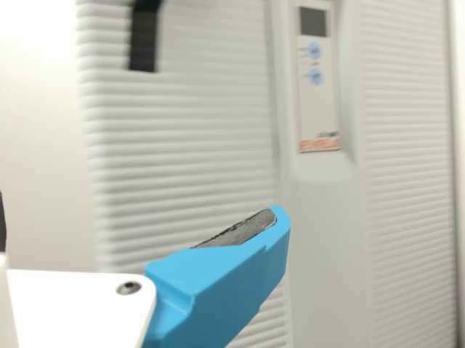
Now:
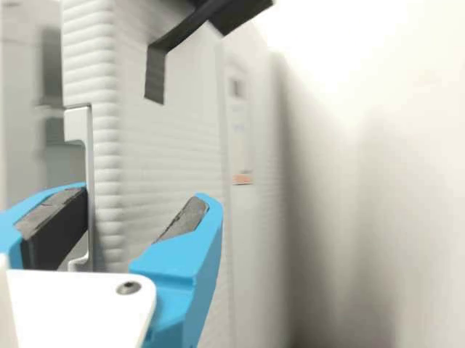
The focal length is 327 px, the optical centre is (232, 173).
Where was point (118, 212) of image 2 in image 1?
moved
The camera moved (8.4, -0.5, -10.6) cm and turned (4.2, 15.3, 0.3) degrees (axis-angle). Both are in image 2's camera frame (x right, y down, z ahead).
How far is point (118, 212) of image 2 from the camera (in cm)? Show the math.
In image 1: it moved, so can't triangulate
Estimated depth ~ 10.9 cm
